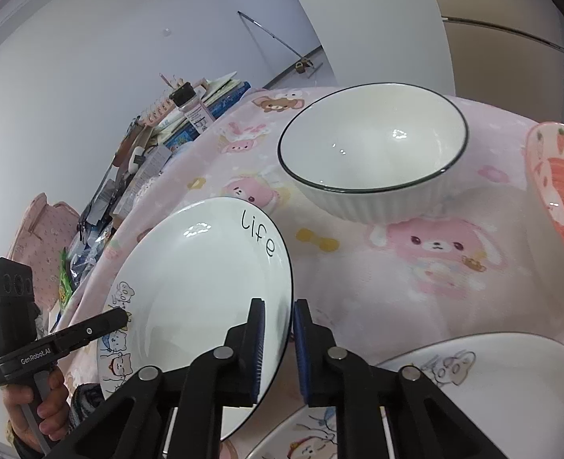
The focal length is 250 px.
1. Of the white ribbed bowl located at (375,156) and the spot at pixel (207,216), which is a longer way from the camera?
spot at pixel (207,216)
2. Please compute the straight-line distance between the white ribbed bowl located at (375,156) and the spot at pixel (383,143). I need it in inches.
0.5
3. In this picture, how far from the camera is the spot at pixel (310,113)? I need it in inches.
6.5
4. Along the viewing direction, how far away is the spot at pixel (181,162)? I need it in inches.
11.6
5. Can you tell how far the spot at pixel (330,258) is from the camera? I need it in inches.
6.2
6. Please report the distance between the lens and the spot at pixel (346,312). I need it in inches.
5.1
